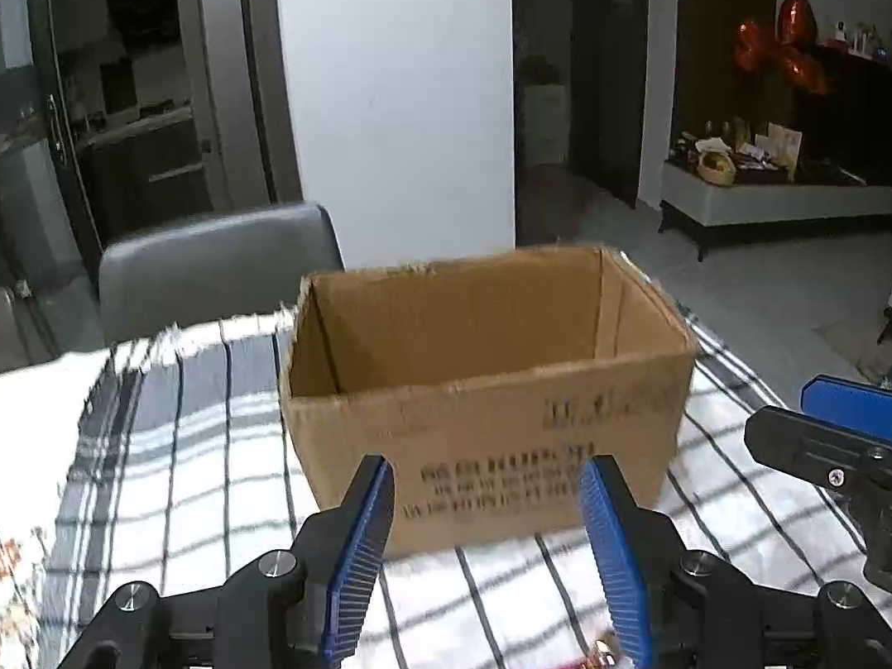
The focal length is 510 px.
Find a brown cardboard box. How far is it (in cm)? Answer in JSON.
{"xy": [477, 338], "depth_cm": 40.5}
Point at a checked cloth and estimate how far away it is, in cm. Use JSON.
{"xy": [183, 480], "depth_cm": 38.2}
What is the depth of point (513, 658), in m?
0.269
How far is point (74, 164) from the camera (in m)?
1.042
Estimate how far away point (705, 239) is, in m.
2.288
